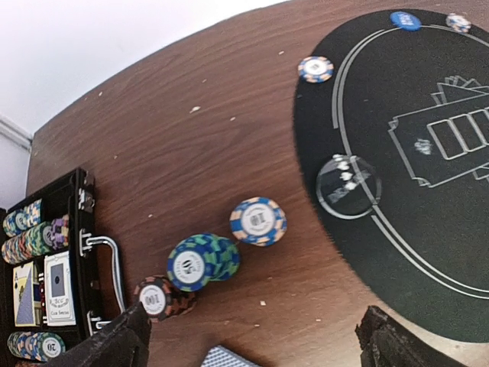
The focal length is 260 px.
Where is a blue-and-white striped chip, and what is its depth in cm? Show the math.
Position in the image: (258, 223)
Opposite edges: (230, 221), (286, 221)
Size in the image = 286 − 230 = 56 px
Actual size ≈ 4.9 cm
Distance = focal length × actual size ÷ size in the image = 260 × 4.9 ÷ 56 = 22.8 cm
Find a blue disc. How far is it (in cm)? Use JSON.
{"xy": [403, 19], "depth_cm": 29.0}
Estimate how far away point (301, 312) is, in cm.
20.7
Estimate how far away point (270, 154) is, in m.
0.26
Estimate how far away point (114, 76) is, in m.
0.38
